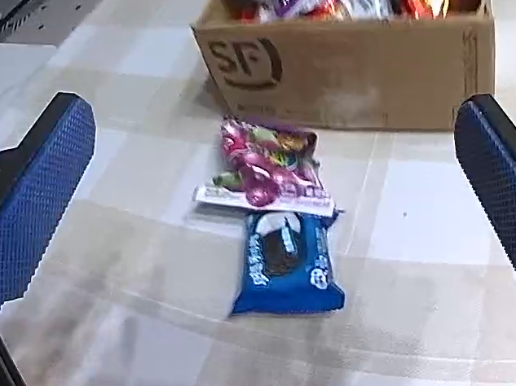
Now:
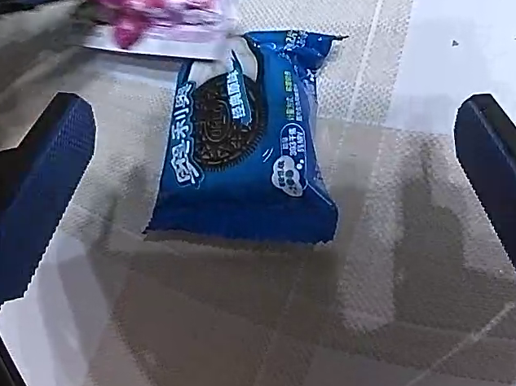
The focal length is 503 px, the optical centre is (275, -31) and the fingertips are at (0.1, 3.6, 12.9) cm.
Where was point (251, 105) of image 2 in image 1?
[297, 244]
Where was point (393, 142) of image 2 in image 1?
[372, 264]
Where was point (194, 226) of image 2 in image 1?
[262, 308]
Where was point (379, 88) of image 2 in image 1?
[363, 237]
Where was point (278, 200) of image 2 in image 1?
[313, 292]
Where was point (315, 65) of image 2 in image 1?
[329, 225]
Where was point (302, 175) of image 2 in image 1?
[326, 278]
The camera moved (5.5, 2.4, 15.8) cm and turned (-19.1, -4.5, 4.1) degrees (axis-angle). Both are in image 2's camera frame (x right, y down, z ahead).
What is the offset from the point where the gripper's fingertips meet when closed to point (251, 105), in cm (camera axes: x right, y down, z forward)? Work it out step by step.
Same point in image 1: (297, 244)
Lens distortion: too large to triangulate
Depth ≈ 16.6 cm
Right of the camera = (x - centre x) · depth / focal length = (251 - 275) · 16.6 / 503 = -0.8 cm
Down from the camera = (y - centre y) · depth / focal length = (105 - (-31)) · 16.6 / 503 = 4.5 cm
Offset = (right, down, depth) - fingertips = (-0.8, 4.5, 16.6) - (0.1, 3.6, 12.9) = (-0.9, 0.9, 3.7) cm
Between the fingers? no
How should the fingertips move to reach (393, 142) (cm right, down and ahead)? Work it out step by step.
Same point in image 1: (372, 264)
Lens distortion: too large to triangulate
Depth ≈ 16.6 cm
Right of the camera ≈ 4.1 cm
Down from the camera ≈ 6.1 cm
Offset = (right, down, depth) - fingertips = (4.1, 6.1, 16.6) - (0.1, 3.6, 12.9) = (4.0, 2.5, 3.7) cm
Between the fingers? no
